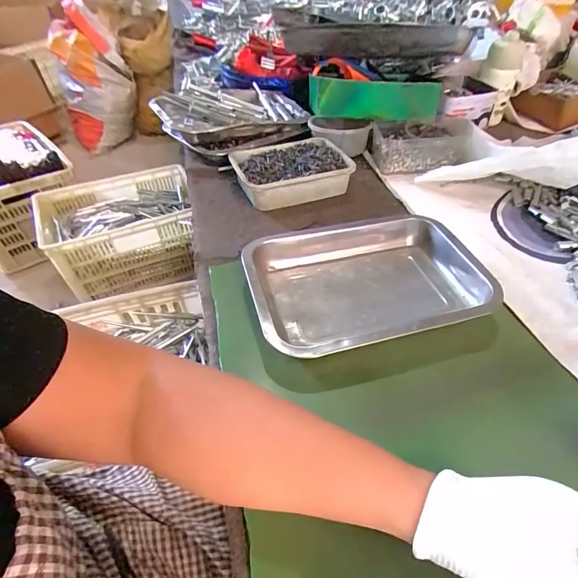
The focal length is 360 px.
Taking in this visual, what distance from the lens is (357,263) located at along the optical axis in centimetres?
46.8

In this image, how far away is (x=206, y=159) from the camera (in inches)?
27.19

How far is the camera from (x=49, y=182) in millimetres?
1248

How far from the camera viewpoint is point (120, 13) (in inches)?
77.35

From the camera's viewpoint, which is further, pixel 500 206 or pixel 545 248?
pixel 500 206

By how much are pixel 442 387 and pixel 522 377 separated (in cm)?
8.2

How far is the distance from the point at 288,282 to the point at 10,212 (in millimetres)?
1191

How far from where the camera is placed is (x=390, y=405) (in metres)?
0.326

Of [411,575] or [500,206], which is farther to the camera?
[500,206]

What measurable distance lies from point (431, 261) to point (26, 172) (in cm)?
133.3

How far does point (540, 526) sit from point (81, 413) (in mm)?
285

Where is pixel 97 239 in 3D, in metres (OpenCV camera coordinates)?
(-0.522, -0.124, 1.073)

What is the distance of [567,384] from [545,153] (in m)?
0.301

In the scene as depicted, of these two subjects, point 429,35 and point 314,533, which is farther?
point 429,35

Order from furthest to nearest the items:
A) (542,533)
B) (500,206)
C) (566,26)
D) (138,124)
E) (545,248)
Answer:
(138,124) → (566,26) → (500,206) → (545,248) → (542,533)

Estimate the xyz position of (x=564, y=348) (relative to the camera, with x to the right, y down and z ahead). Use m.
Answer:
(0.289, 0.063, 0.351)

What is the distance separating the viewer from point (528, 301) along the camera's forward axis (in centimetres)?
39.3

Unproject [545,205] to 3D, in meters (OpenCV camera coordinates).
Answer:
(0.387, -0.121, 0.535)

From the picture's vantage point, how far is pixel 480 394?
12.69 inches

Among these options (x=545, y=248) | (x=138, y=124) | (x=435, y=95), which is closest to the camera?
(x=545, y=248)

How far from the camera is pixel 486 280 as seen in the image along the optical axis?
388 mm

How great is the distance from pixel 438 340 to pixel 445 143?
384 mm

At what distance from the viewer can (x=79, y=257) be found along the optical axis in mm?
1075
